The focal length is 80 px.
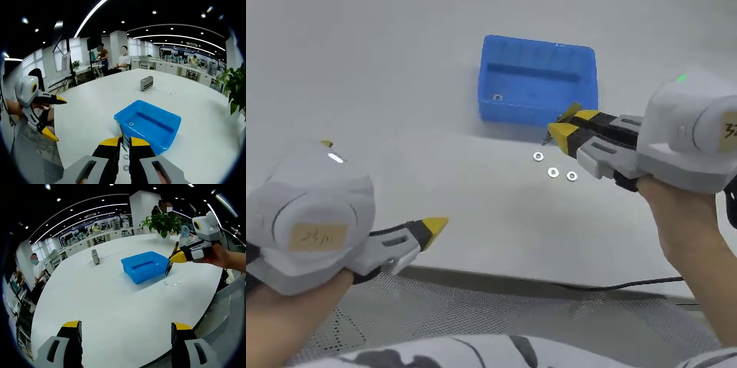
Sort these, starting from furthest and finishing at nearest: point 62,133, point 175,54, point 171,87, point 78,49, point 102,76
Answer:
point 175,54, point 78,49, point 102,76, point 171,87, point 62,133

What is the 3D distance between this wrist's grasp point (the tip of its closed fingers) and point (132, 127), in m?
0.130

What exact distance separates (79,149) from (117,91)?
37.8 cm

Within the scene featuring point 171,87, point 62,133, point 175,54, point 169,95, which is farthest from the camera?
point 175,54

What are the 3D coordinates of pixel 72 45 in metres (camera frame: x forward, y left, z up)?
(2.817, 2.544, 2.579)

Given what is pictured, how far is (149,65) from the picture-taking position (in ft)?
8.062

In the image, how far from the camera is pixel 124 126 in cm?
20.6

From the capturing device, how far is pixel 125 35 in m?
2.937

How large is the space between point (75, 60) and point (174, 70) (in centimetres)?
423.5

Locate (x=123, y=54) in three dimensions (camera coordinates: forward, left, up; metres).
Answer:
(2.037, 0.004, 1.185)

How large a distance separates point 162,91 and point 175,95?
0.083 meters

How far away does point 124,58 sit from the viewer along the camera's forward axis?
2046 mm

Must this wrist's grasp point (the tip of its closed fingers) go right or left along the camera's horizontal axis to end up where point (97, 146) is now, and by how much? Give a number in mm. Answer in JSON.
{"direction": "left", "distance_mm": 80}

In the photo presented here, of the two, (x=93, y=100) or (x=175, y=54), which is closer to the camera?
(x=93, y=100)

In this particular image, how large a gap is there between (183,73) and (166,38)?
2.742m

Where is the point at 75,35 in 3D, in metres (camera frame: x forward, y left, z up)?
(2.502, 2.326, 2.967)

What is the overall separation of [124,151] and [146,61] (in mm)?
2722

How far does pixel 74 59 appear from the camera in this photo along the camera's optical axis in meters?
3.178

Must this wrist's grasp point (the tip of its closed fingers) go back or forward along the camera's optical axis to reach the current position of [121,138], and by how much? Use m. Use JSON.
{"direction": "back", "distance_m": 0.022}

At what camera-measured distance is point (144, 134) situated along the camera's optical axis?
0.219m

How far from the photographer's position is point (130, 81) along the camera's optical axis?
638 mm

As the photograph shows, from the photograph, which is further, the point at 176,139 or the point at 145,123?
the point at 145,123

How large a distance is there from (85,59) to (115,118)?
4.362 meters

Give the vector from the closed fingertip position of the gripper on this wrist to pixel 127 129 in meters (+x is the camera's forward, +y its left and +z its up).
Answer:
(0.074, -0.006, -0.022)

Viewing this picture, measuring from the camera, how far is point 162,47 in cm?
460.0

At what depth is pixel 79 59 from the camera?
3356 mm

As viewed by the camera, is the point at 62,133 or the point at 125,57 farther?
the point at 125,57
